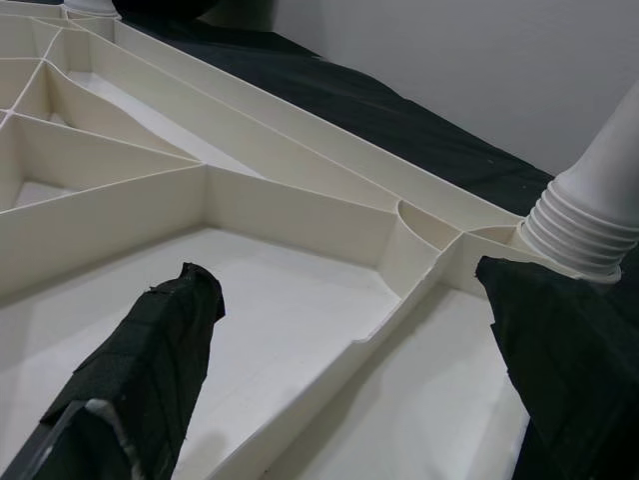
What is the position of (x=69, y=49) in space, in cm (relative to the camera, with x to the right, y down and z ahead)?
(-22.5, -17.1, 36.0)

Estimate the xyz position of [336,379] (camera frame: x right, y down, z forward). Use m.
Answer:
(0.006, 0.050, 0.146)

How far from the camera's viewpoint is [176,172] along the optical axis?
0.645 ft

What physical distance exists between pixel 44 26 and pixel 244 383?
378 millimetres

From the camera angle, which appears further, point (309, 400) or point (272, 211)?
point (272, 211)

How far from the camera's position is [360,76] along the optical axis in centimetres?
66.9

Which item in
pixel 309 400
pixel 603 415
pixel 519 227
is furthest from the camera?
pixel 519 227

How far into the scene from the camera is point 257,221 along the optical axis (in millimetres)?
220

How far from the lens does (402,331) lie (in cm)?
19.1

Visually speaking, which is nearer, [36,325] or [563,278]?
[563,278]

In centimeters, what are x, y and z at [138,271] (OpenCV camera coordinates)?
(-8.3, 1.4, 18.4)

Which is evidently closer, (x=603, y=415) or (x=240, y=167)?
(x=603, y=415)

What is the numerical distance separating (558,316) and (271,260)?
6.00 inches

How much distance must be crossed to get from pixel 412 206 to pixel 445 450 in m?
0.123

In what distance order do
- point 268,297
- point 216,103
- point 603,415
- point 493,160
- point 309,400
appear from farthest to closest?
point 493,160 → point 216,103 → point 268,297 → point 309,400 → point 603,415

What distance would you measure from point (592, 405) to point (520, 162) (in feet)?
1.642

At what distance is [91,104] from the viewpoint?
26.1 centimetres

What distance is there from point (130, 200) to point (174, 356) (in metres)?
0.134

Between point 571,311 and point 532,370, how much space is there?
0.63 inches

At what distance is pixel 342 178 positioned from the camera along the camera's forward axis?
9.70 inches

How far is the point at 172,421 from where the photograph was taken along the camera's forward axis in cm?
7.3

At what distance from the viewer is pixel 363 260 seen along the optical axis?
22.4 cm

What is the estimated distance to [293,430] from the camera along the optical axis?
130 mm
